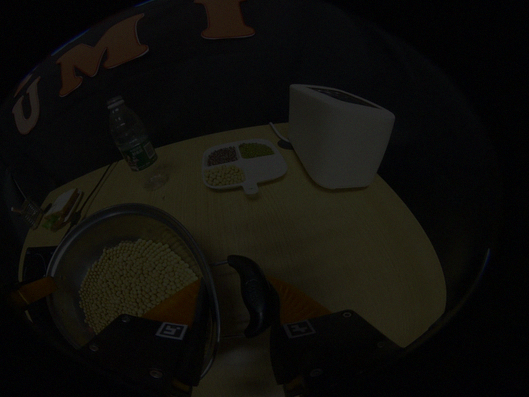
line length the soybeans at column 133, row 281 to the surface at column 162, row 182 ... 22.7 cm
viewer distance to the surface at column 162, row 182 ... 31.2 cm
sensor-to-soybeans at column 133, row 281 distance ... 15.5 cm
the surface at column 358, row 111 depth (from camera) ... 16.9 cm
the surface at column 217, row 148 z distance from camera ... 37.7 cm
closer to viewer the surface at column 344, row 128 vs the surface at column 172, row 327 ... the surface at column 172, row 327
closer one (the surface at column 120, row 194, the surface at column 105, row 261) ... the surface at column 105, row 261
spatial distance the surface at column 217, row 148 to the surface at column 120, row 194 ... 26.0 cm
